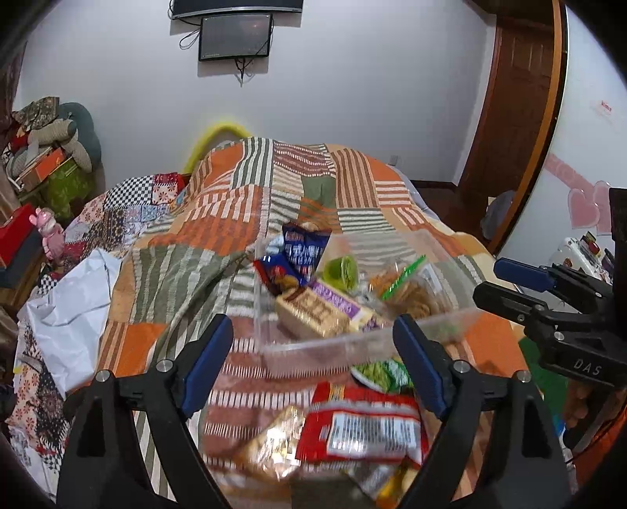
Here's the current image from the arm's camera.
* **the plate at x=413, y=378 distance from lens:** Can't see any plate
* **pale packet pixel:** x=270, y=446
